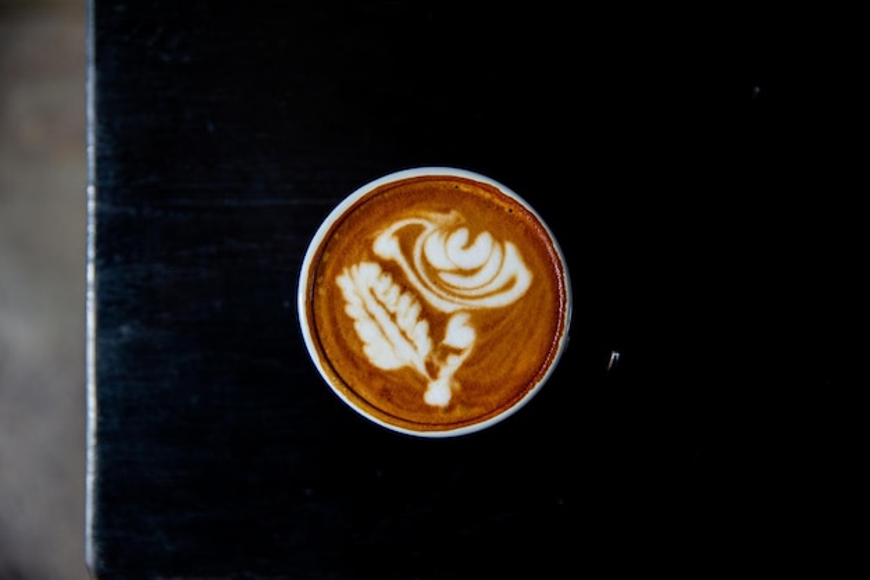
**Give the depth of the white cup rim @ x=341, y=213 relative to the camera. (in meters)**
0.408 meters.

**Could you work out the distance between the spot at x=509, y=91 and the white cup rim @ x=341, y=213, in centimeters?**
Around 8.5 centimeters.

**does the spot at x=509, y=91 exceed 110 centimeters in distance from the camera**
no

